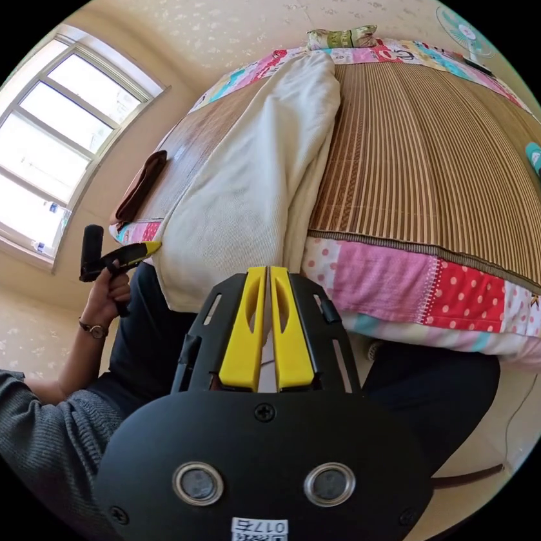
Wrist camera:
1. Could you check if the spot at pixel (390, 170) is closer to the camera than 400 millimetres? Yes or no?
yes
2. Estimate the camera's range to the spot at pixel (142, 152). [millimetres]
1517 millimetres
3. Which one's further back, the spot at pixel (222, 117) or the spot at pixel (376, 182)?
the spot at pixel (222, 117)
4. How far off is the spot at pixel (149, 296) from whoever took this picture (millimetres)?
563 millimetres
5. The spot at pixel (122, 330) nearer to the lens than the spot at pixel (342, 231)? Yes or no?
no
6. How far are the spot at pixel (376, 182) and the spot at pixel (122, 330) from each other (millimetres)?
872 millimetres
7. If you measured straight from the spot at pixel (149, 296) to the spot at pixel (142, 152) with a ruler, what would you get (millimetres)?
2062 millimetres
